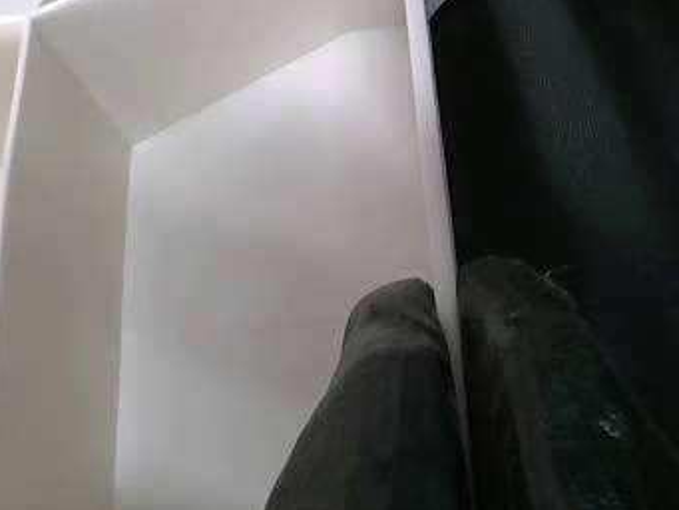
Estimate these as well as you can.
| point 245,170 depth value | 15 centimetres |
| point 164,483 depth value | 13 centimetres |
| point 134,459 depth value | 13 centimetres |
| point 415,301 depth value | 8 centimetres |
